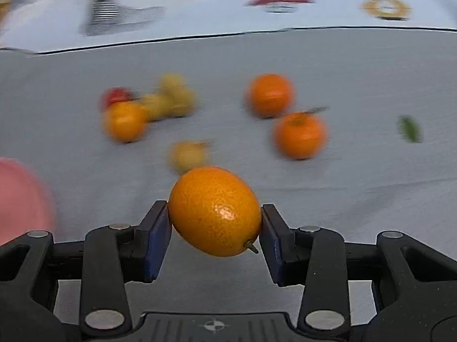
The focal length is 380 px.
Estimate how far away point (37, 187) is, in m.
0.291
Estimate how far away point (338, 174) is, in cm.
28.0
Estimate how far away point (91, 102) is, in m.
0.391
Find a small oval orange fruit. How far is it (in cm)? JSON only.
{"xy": [214, 211], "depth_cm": 12.4}
